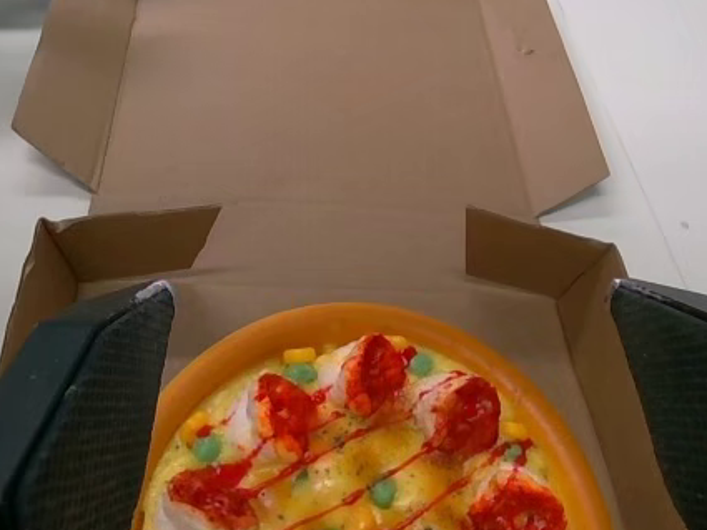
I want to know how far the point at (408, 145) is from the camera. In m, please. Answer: about 0.339 metres
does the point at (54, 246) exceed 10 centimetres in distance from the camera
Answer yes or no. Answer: yes
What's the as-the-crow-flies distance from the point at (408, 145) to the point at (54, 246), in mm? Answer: about 180 millimetres
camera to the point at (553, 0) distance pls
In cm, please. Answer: about 44.4 centimetres
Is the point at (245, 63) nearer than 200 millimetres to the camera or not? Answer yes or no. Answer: no
